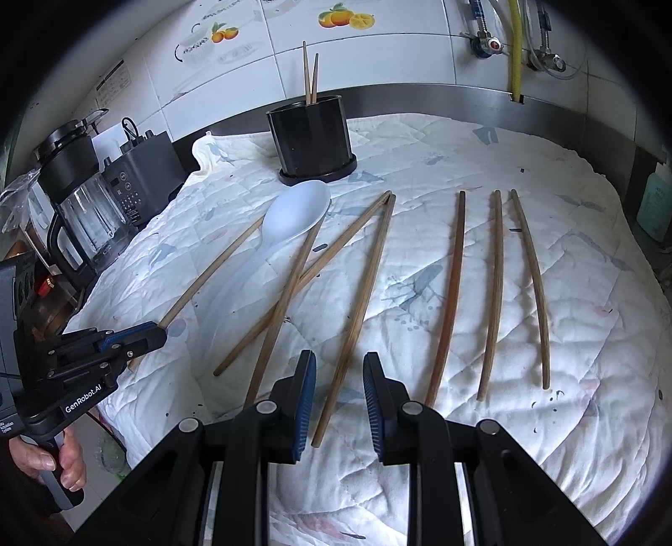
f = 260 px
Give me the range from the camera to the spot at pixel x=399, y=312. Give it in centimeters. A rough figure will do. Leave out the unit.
16
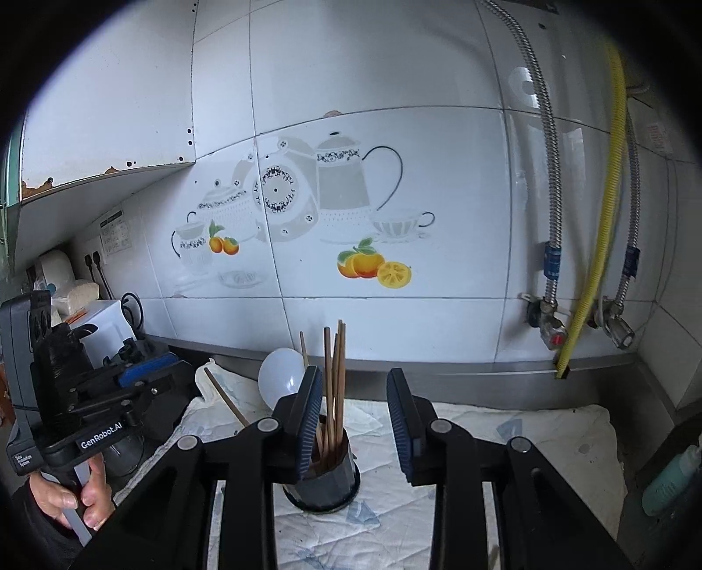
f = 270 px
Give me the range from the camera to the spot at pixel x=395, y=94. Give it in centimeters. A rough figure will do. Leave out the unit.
25
